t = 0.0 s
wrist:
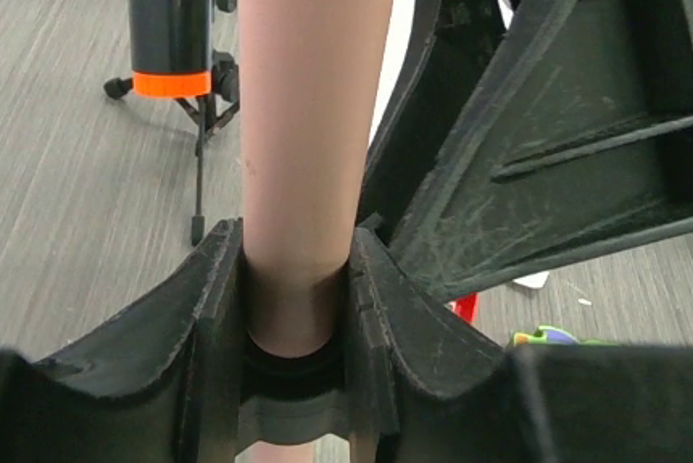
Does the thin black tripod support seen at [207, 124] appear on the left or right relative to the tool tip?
Left!
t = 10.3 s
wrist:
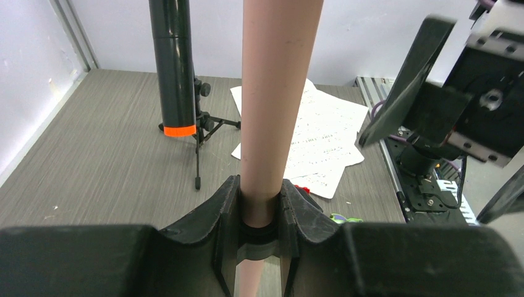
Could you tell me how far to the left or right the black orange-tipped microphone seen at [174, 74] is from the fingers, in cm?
My estimate is 8.1 cm to the left.
